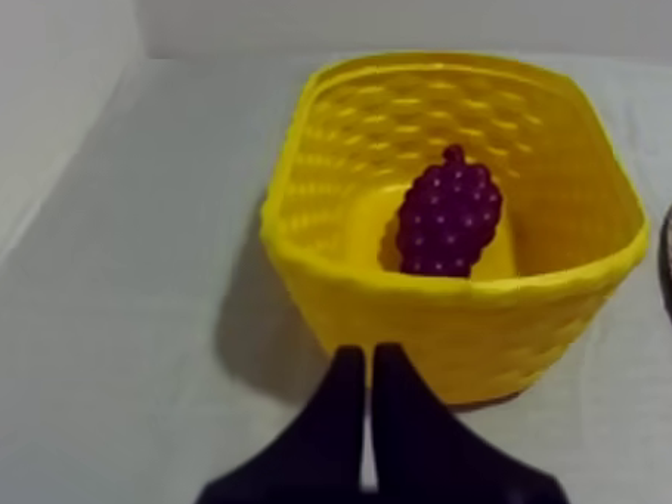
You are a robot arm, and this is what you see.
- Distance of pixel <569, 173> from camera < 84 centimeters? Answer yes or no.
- yes
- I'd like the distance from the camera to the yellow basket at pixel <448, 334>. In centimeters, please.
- Approximately 24.6 centimeters.
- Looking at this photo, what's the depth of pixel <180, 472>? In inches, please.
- Somewhere near 11.5 inches.
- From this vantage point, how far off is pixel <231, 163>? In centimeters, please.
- 50.4 centimeters.
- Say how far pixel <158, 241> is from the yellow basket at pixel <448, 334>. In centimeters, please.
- It's about 26.8 centimeters.
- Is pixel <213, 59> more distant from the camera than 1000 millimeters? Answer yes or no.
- no
